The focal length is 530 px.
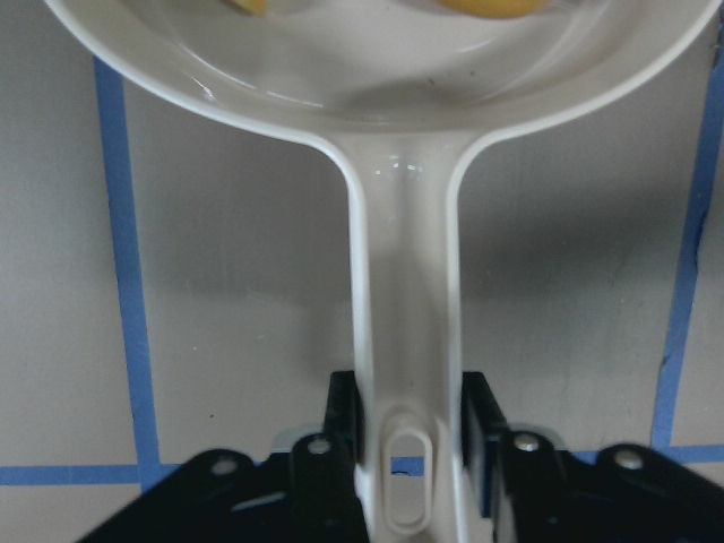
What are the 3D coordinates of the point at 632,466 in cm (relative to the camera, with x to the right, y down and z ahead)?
(4.9, 3.7, 10.0)

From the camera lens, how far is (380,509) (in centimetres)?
15.0

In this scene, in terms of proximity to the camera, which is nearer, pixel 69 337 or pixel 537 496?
pixel 537 496

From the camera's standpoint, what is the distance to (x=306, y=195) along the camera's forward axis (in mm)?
214

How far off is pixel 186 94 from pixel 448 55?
104 millimetres

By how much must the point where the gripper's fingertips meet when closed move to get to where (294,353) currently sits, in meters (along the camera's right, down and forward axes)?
(-0.045, -0.002, 0.072)

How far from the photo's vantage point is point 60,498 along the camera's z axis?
0.791 ft

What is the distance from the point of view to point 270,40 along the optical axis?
0.194 metres

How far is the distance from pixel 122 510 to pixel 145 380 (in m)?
0.149

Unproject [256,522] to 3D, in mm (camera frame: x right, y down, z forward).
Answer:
(-22, 47, 100)

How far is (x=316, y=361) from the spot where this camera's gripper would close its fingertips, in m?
0.081

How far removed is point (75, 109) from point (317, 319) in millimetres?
125

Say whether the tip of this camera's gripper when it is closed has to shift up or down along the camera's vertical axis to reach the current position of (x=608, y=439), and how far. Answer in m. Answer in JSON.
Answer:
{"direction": "down", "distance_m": 0.042}

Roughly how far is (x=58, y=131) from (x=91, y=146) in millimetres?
13

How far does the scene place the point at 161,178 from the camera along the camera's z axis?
20.9 centimetres

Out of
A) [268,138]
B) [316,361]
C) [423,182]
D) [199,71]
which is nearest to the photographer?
[423,182]

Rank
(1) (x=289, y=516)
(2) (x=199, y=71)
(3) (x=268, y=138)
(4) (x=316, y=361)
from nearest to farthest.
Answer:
1. (1) (x=289, y=516)
2. (2) (x=199, y=71)
3. (3) (x=268, y=138)
4. (4) (x=316, y=361)

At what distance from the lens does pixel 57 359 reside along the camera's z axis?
0.738ft

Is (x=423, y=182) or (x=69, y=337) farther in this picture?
(x=69, y=337)

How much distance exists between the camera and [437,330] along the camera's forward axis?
152 millimetres

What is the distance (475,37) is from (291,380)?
0.160 meters

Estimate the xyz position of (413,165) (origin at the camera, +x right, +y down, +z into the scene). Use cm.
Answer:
(1.2, -3.0, 15.2)

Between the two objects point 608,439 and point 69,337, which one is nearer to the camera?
point 69,337

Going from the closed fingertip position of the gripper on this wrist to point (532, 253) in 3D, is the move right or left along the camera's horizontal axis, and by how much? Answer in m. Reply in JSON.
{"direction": "right", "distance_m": 0.058}

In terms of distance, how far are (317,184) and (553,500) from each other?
156 mm

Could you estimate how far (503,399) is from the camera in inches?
9.57

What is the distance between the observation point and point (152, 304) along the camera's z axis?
0.727 ft
